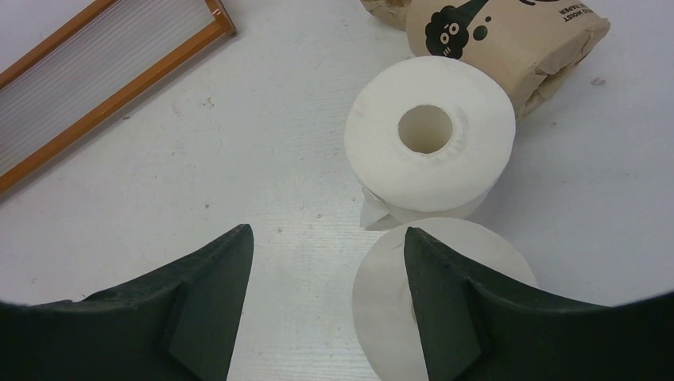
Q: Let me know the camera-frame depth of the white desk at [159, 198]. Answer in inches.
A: Roughly 15.8 inches.
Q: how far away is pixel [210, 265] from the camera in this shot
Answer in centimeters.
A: Maybe 9.7 centimeters.
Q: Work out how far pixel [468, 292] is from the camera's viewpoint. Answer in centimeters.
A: I'd say 7.9 centimeters.
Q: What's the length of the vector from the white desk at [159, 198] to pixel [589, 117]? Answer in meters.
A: Just about 0.446 meters.
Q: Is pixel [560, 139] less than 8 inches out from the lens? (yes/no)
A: No
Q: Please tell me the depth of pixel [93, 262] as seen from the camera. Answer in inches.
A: I'd estimate 16.0 inches.
